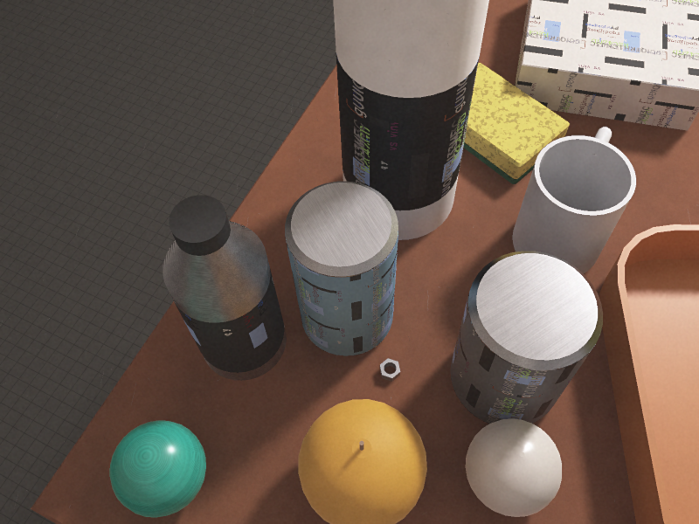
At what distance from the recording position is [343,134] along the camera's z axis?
1.565ft

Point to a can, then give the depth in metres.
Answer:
(523, 335), 0.378 metres

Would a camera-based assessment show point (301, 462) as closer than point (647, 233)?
Yes

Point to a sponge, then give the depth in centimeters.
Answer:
(508, 126), 56.1 centimeters

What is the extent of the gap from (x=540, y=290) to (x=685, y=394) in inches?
6.27

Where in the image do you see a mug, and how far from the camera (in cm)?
[577,186], 52.1 cm

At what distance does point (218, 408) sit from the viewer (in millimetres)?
476

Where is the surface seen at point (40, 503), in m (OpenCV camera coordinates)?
(-0.197, 0.154, 0.447)

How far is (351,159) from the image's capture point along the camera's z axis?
1.590 ft

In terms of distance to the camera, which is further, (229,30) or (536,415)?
(229,30)

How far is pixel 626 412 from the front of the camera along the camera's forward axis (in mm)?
449

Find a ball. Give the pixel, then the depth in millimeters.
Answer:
[157,468], 402 millimeters

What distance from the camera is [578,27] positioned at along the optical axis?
586mm

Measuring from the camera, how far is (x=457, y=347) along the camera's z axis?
17.38 inches

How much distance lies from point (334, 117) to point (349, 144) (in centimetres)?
13.8

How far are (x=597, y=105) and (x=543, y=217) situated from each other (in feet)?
0.558

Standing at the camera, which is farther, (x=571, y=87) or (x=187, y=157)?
(x=187, y=157)

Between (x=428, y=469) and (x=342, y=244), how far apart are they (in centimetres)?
16.4

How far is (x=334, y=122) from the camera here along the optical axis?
0.602 metres

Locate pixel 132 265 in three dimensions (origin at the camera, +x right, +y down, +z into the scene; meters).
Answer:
(-0.431, 0.006, 1.391)

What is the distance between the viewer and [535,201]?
472mm
